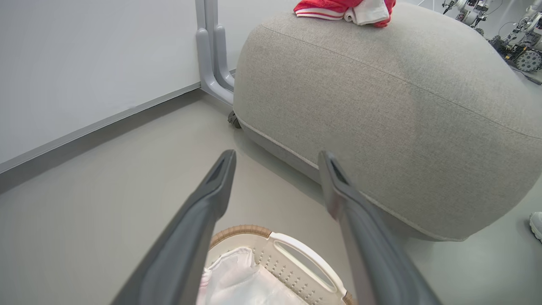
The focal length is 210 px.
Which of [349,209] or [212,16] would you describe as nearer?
[349,209]

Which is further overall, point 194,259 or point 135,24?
point 135,24

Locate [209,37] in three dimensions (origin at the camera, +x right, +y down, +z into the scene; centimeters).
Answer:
(-18.3, -32.6, 61.1)

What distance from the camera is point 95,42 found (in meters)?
0.392

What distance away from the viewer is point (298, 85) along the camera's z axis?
0.364 m

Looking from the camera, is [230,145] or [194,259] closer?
[194,259]

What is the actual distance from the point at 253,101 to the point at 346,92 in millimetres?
193

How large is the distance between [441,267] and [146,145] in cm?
75.6

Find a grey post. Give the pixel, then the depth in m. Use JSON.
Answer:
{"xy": [209, 51], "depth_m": 0.616}

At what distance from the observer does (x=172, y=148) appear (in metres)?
0.548

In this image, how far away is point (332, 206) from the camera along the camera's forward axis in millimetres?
87

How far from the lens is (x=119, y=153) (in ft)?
1.669

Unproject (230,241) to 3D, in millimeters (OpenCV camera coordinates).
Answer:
(-56, 131, 282)

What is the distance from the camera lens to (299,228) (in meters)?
0.449

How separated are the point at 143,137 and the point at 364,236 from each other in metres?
0.621

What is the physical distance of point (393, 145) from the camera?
0.318 meters

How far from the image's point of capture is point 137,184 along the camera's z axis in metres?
0.459

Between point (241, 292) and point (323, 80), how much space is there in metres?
0.359

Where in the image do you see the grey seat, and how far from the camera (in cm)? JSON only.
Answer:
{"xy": [381, 106], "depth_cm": 30.8}
